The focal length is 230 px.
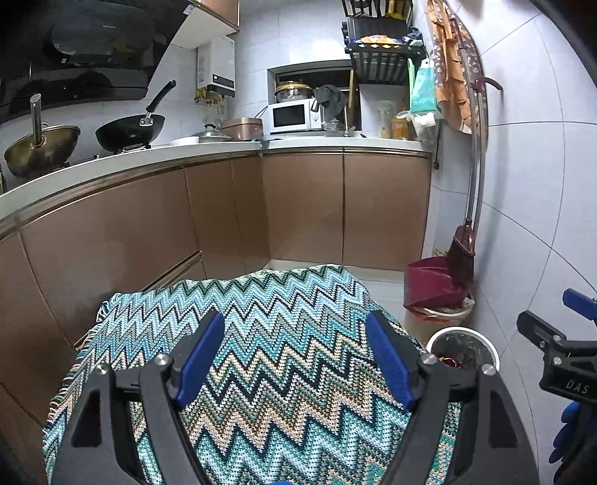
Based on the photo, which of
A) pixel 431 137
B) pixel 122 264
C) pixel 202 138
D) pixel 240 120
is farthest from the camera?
pixel 240 120

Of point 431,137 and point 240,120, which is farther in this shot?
point 240,120

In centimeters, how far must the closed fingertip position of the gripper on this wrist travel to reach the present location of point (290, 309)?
28.7

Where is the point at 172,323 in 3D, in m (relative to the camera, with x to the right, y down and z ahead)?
(-0.230, 0.134, 0.370)

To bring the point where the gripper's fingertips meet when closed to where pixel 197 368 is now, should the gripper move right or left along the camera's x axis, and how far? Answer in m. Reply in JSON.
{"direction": "left", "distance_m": 0.039}

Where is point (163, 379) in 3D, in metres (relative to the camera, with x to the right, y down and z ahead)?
(-0.047, 0.045, 0.062)

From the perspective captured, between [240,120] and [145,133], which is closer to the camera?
[145,133]

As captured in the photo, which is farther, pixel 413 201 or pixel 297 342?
pixel 413 201

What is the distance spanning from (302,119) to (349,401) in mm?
1700

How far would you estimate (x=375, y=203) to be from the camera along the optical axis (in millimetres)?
1104

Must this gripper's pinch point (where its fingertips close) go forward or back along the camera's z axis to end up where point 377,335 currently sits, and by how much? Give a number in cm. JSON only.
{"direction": "back", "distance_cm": 3.4}

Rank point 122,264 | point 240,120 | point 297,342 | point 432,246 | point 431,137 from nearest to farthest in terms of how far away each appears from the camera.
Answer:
point 297,342 < point 122,264 < point 431,137 < point 432,246 < point 240,120

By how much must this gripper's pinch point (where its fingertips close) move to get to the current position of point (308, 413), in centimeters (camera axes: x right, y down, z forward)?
(1.6, 15.7, 9.2)

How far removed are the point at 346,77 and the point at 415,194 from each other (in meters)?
1.205

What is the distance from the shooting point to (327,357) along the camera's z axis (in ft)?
0.988

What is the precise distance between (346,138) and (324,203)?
0.366 metres

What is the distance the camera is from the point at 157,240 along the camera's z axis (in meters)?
0.591

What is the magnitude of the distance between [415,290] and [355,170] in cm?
65.6

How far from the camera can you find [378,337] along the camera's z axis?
9.6 cm

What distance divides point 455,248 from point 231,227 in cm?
91.8

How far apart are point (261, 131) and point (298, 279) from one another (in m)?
1.392

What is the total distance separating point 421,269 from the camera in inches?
31.98

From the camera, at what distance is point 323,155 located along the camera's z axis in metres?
1.080

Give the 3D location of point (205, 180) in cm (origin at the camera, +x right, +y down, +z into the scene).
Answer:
(-33.4, -26.3, 77.6)

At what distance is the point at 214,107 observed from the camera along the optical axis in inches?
57.07

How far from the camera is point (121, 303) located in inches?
15.97

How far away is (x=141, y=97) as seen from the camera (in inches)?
31.98
